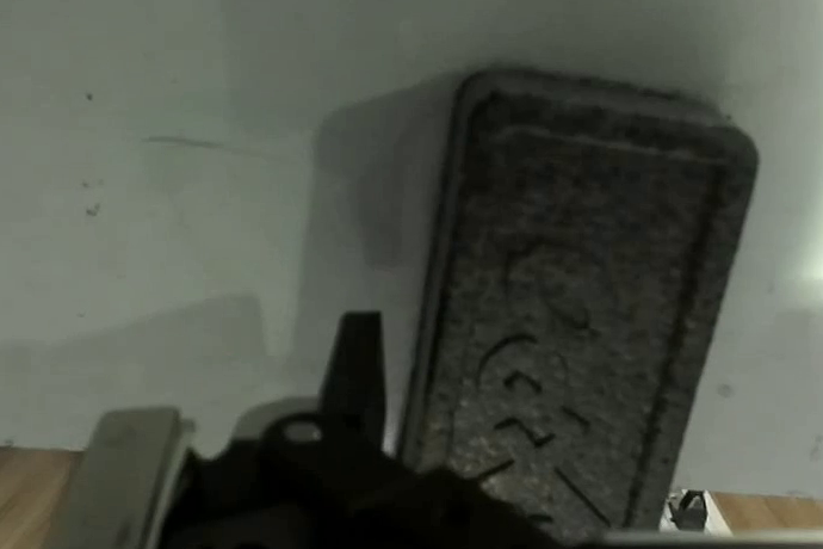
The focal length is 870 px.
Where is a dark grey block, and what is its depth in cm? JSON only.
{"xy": [599, 171], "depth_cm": 15.5}
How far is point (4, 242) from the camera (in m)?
0.179
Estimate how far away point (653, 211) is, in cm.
15.8
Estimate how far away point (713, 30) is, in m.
0.169
